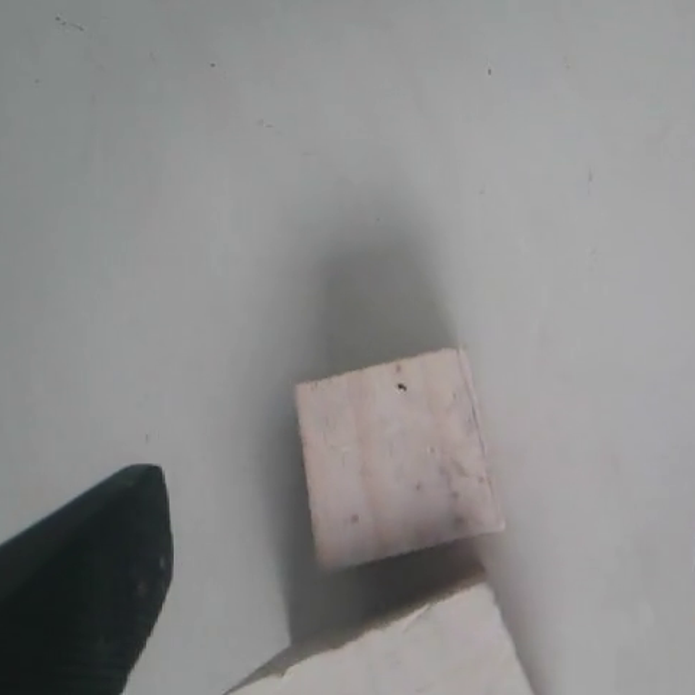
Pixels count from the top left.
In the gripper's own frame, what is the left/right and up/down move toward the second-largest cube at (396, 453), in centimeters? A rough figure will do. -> 1 cm left / 5 cm down.
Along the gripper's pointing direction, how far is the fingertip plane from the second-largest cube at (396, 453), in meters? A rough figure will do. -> Around 0.10 m.
